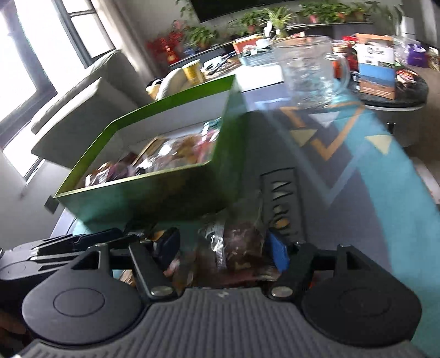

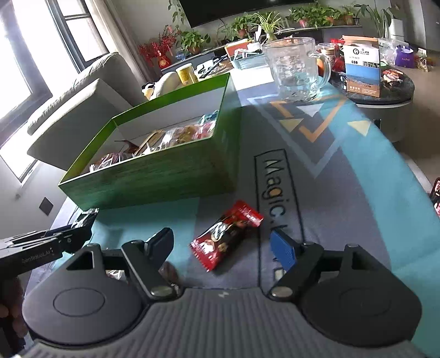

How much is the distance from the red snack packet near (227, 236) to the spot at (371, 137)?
It comes to 0.201 m.
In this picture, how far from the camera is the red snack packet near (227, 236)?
I'd estimate 0.156 m.
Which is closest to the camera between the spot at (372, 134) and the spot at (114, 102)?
Looks like the spot at (372, 134).
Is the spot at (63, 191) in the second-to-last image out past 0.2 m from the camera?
Yes.
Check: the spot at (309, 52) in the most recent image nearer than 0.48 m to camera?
Yes.
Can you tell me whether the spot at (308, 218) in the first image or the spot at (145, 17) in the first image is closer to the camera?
Pretty sure it's the spot at (308, 218) in the first image.
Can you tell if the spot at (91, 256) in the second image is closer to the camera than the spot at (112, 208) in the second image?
Yes.
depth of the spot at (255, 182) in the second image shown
The spot at (255, 182) in the second image shown sits about 0.210 m away.
